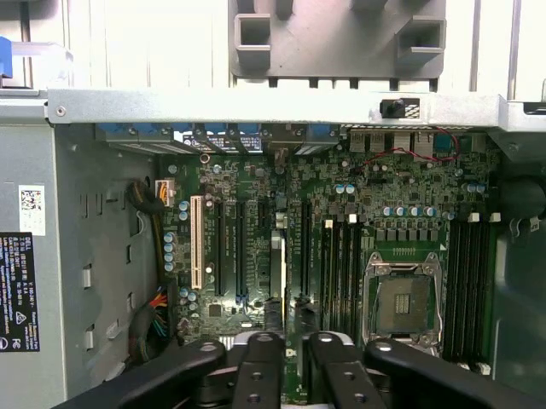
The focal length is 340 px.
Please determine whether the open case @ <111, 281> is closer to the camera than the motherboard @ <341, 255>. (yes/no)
yes
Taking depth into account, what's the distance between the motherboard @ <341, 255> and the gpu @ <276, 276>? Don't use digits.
nine centimetres
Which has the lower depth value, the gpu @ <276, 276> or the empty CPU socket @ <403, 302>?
the gpu
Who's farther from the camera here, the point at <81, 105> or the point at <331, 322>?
the point at <331, 322>
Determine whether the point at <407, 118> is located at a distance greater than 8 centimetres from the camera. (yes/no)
yes
